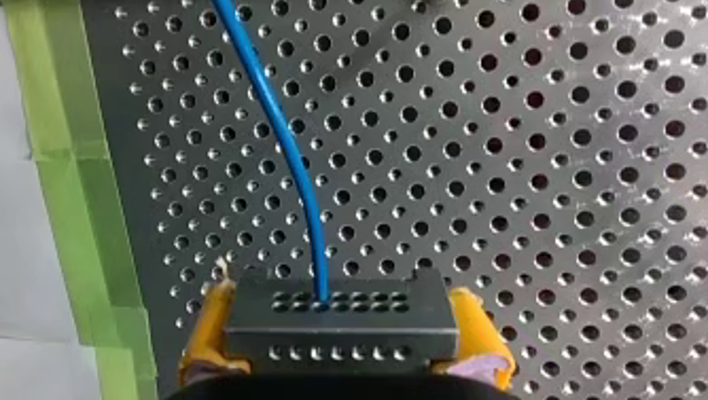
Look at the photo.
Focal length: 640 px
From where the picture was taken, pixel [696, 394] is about 32.7 centimetres away.
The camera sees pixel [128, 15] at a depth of 34.5 centimetres.
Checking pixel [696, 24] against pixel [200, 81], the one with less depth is pixel [696, 24].
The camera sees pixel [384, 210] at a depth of 33.9 centimetres.
